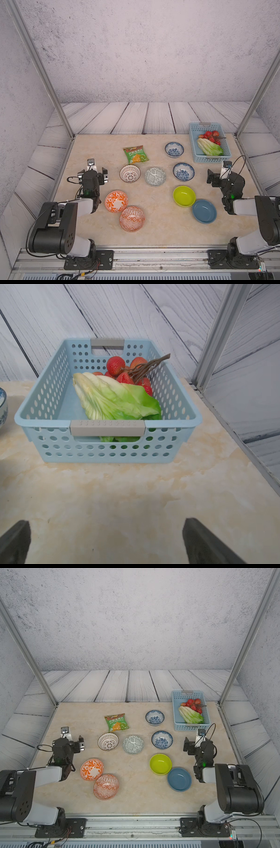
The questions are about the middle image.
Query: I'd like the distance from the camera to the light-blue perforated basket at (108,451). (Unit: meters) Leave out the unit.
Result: 0.196
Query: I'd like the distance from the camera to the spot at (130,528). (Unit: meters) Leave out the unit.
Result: 0.166
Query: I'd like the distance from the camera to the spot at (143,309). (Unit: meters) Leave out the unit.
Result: 0.370
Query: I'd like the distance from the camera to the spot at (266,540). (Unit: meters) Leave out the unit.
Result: 0.191
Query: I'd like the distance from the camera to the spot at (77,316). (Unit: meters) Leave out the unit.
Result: 0.342
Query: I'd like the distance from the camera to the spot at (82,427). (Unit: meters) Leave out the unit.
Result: 0.152
